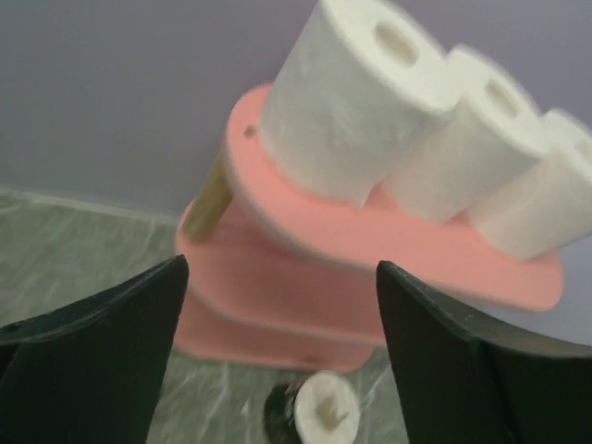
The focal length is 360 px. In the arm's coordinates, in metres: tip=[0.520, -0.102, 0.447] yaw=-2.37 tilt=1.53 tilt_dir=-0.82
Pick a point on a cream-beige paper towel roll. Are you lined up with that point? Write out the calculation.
Cream-beige paper towel roll: at (364, 83)
Where the gripper would land if lowered vertically: (129, 416)
Gap right in the picture ≈ 0.030 m
Gap up in the picture ≈ 0.107 m
Picture right, in the arm's axes = (cos(yaw), sin(yaw)) = (cos(-2.37), sin(-2.37)) = (-0.717, -0.697)
Picture up, in the arm's axes = (-sin(yaw), cos(yaw)) = (0.697, -0.717)
Move = gap right · picture right + gap up · picture up = 0.030 · (-0.717, -0.697) + 0.107 · (0.697, -0.717) = (0.053, -0.098) m
Target = tip + move = (0.520, -0.102) + (0.053, -0.098) = (0.573, -0.200) m
Length of the move = √(0.053² + (-0.098)²) = 0.111 m
Lined up (within 0.02 m)? 0.111 ≥ 0.02, so no
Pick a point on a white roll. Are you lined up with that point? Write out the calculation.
White roll: at (539, 213)
Where the gripper would land if lowered vertically: (129, 416)
Gap right in the picture ≈ 0.244 m
Gap up in the picture ≈ 0.122 m
Picture right, in the arm's axes = (cos(yaw), sin(yaw)) = (cos(-2.37), sin(-2.37)) = (-0.717, -0.697)
Picture up, in the arm's axes = (-sin(yaw), cos(yaw)) = (0.697, -0.717)
Move = gap right · picture right + gap up · picture up = 0.244 · (-0.717, -0.697) + 0.122 · (0.697, -0.717) = (-0.090, -0.258) m
Target = tip + move = (0.520, -0.102) + (-0.090, -0.258) = (0.430, -0.360) m
Length of the move = √((-0.090)² + (-0.258)²) = 0.273 m
Lined up (within 0.02 m)? 0.273 ≥ 0.02, so no
